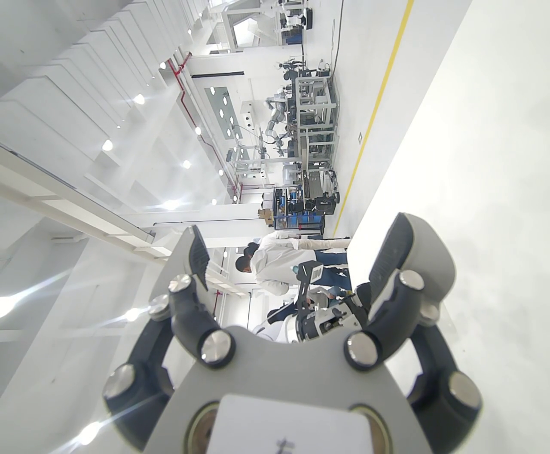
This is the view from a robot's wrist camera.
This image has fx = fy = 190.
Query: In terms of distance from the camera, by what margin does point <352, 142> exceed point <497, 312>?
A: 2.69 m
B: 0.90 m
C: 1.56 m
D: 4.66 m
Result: A
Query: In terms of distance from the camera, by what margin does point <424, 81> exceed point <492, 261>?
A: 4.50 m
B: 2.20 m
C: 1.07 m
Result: C
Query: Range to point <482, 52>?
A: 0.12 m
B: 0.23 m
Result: B
